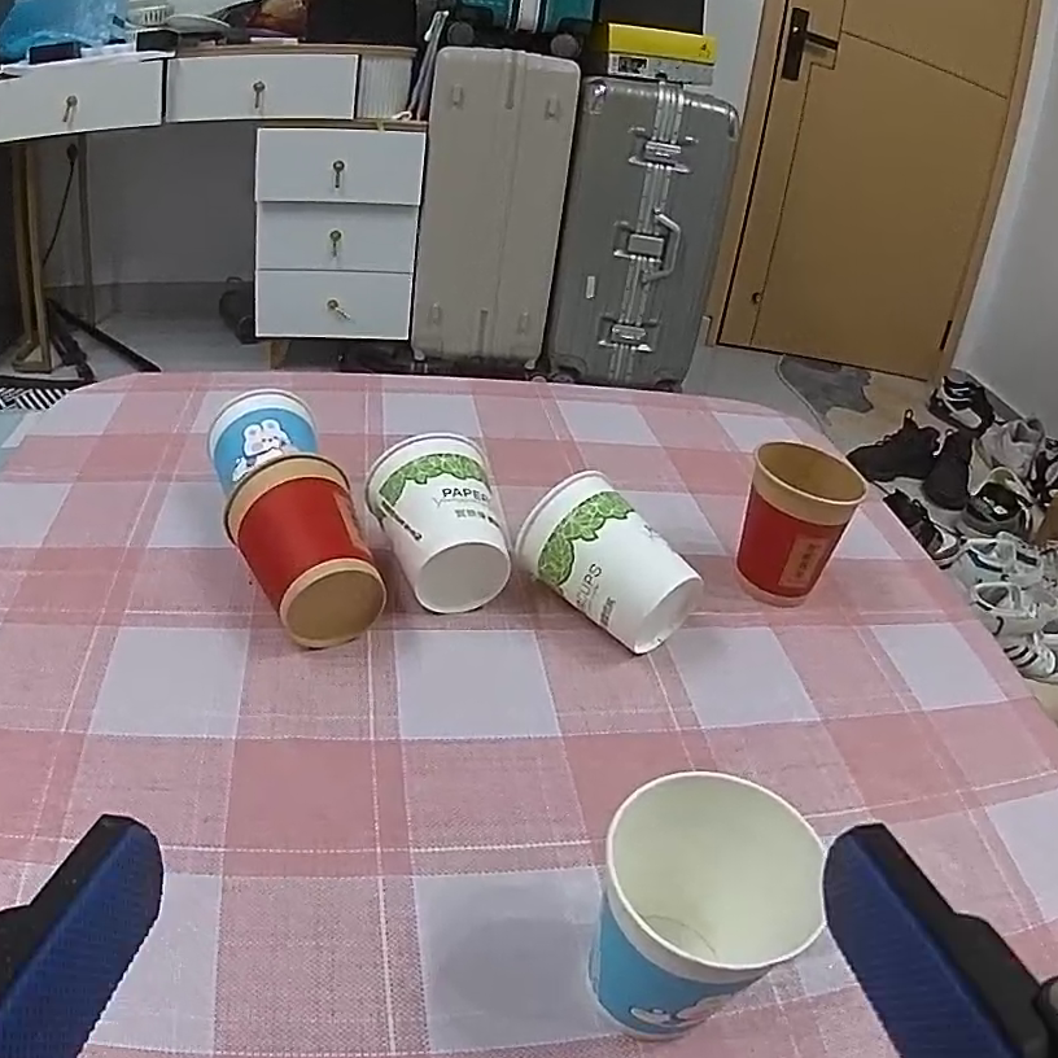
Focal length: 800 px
Operator: For this image, determine the depth of the red cup at <292, 525>. No need to be exact.
Robot: approx. 446 mm
Operator: need width of the red cup at <292, 525>
No need to be exact.
Robot: approx. 69 mm
Operator: Between the red cup at <292, 525> and the blue cup at <263, 425>, how far is it? No need to be exact.
Robot: approx. 113 mm
